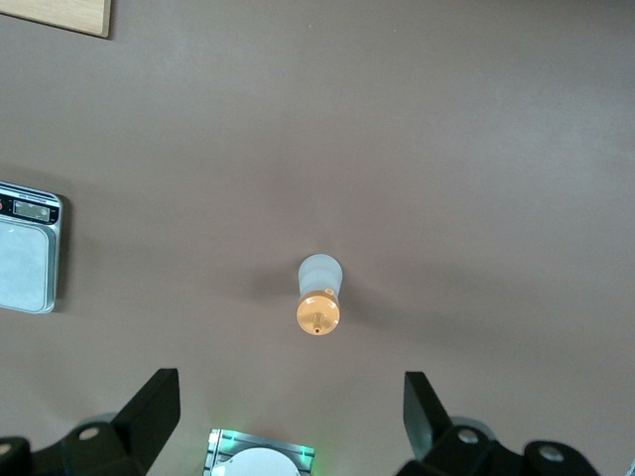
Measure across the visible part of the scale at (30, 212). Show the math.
True size ≈ 19.8 cm
Edge pixels: (31, 188), (31, 312)
Size in pixels = 312 − 188 = 124 px
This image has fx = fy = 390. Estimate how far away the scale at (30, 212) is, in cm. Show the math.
Depth = focal length × true size ÷ size in pixels = 390 × 19.8 ÷ 124 = 62.3 cm
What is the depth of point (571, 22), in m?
0.531
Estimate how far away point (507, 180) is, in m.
0.585
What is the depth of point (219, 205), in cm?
60.0
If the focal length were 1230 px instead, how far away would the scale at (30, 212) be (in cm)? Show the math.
Depth = focal length × true size ÷ size in pixels = 1230 × 19.8 ÷ 124 = 196.4 cm
